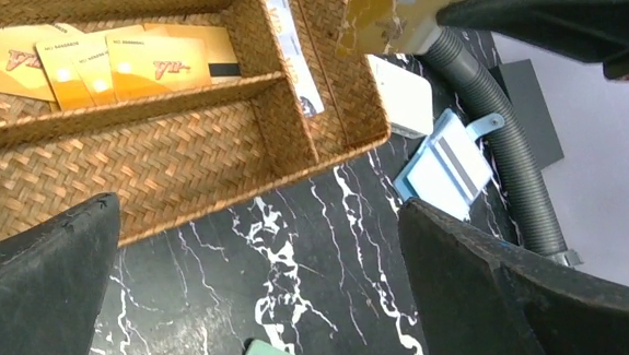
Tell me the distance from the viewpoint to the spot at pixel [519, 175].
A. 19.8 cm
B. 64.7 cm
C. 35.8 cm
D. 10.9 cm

B. 64.7 cm

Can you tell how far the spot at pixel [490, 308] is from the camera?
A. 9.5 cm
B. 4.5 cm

A. 9.5 cm

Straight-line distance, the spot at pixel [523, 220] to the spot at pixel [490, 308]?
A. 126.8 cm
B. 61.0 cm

B. 61.0 cm

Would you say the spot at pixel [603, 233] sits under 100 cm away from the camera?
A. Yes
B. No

A. Yes

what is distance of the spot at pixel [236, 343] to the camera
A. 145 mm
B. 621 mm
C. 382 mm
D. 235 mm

C. 382 mm

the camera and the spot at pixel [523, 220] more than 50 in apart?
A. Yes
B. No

B. No

